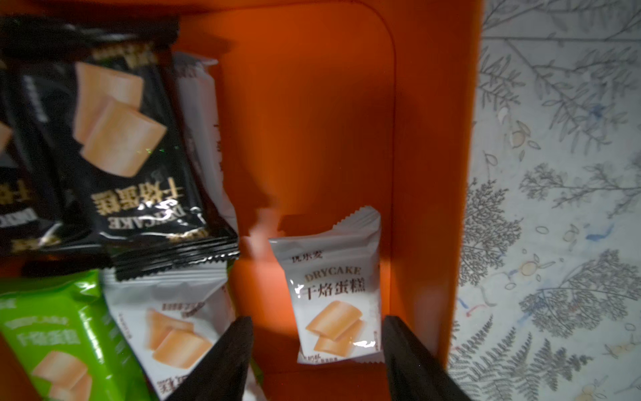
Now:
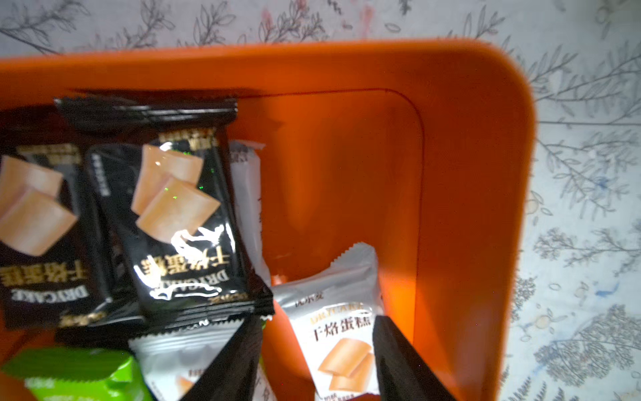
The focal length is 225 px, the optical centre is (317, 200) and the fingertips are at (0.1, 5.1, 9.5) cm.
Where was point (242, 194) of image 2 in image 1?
[193, 116]
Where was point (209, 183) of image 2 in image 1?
[152, 105]
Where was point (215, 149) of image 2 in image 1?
[154, 67]
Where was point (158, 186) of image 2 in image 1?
[98, 111]
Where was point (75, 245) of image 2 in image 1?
[16, 165]
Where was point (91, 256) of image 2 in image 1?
[36, 179]
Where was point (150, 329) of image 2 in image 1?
[112, 262]
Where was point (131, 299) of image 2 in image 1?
[85, 228]
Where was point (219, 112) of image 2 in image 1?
[156, 30]
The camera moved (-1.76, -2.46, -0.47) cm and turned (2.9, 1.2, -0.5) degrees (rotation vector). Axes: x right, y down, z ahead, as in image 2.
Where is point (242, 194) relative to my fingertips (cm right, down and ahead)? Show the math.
In image 1: (193, 116)
Lens distortion: small
Corrected for the turn = (193, 116) rotated by (-2.9, -1.2, 0.5) degrees = (190, 127)
Disparity in y = 127 - 194 = -67 px
Pixels from centre = 127 - 200 = -73 px
Depth = (focal length * move down - pixels from centre * move ahead) / disparity = (225 * (-2.46) - (-73) * (-0.47)) / (-67) = (-553.5 - 34.31) / (-67) = -587.81 / (-67) = 8.8 cm
Right of the camera = (x - centre x) * depth / focal length = (242 - 317) * 8.8 / 225 = -2.9 cm
Down from the camera = (y - centre y) * depth / focal length = (194 - 200) * 8.8 / 225 = -0.2 cm
Offset = (right, down, depth) - fingertips = (-2.9, -0.2, 8.8) - (0.1, 5.1, 9.5) = (-3.0, -5.3, -0.7) cm
Between the fingers? no
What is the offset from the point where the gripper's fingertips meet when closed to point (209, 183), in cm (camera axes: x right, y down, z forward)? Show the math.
In image 1: (152, 105)
Lens distortion: small
Corrected for the turn = (152, 105) rotated by (-2.9, -1.2, 0.5) degrees = (149, 115)
Disparity in y = 115 - 183 = -68 px
Pixels from centre = 115 - 200 = -85 px
Depth = (focal length * move down - pixels from centre * move ahead) / disparity = (225 * (-2.46) - (-85) * (-0.47)) / (-68) = (-553.5 - 39.95) / (-68) = -593.45 / (-68) = 8.7 cm
Right of the camera = (x - centre x) * depth / focal length = (209 - 317) * 8.7 / 225 = -4.2 cm
Down from the camera = (y - centre y) * depth / focal length = (183 - 200) * 8.7 / 225 = -0.7 cm
Offset = (right, down, depth) - fingertips = (-4.2, -0.7, 8.7) - (0.1, 5.1, 9.5) = (-4.3, -5.8, -0.8) cm
Between the fingers? no
